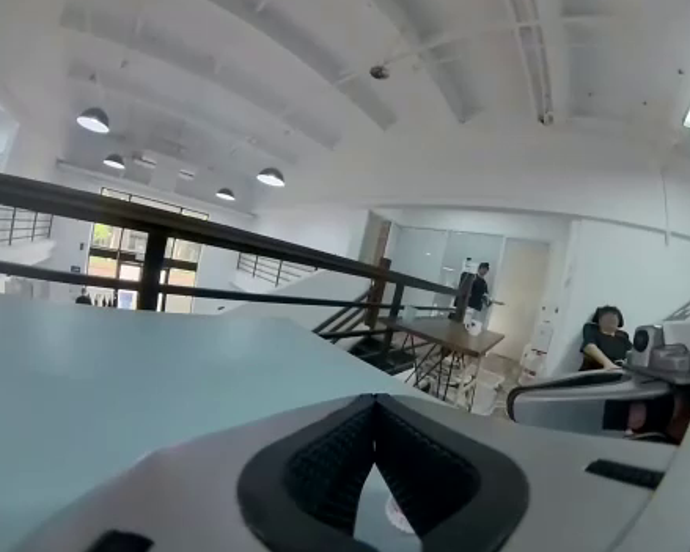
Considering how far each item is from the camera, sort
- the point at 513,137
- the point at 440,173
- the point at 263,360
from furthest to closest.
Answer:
the point at 440,173, the point at 513,137, the point at 263,360

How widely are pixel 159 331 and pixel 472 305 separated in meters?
4.325

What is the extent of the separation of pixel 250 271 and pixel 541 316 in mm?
7106

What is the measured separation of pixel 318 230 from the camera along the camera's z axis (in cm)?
527.8

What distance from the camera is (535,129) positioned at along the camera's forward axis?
2.231 m

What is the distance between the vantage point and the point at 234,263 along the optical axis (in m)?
7.254

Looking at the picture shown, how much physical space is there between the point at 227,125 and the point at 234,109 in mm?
645

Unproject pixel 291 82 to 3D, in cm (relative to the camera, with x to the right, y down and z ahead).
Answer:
(-94.1, -315.9, 324.5)

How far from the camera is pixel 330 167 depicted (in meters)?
5.012

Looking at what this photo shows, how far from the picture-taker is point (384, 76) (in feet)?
6.215

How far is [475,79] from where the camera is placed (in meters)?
2.190

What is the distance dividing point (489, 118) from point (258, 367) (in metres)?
3.999

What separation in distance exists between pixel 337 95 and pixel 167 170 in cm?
475.5

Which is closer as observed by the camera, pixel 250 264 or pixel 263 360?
pixel 263 360

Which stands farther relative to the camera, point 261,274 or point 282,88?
point 261,274

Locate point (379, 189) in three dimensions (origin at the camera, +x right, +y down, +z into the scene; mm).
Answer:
(593, -1534, 4009)

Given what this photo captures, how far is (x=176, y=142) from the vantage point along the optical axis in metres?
5.011

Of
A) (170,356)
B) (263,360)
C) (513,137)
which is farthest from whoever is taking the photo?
(513,137)

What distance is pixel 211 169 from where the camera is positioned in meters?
5.977

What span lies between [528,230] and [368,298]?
3.294 metres

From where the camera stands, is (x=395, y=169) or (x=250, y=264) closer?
(x=395, y=169)

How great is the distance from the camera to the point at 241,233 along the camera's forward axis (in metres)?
0.812

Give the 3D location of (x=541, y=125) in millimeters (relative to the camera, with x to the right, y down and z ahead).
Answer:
(2511, -2000, 2168)
